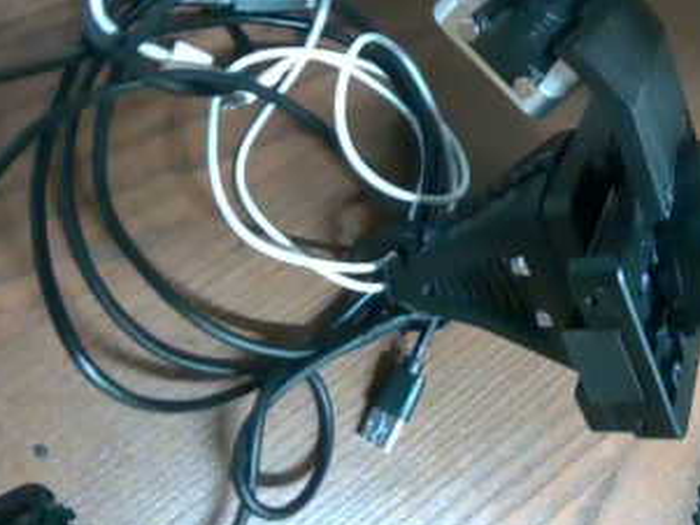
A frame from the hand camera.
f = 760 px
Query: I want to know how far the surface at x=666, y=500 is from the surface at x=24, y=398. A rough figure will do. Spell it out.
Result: Twenty-five centimetres.
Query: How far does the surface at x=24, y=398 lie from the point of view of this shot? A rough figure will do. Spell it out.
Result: Twenty-six centimetres.
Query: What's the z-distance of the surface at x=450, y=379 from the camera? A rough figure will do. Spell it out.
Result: Thirty centimetres.
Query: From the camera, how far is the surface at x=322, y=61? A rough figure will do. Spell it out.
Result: Twenty-nine centimetres.
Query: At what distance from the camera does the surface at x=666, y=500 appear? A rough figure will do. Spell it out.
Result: Thirty-one centimetres.
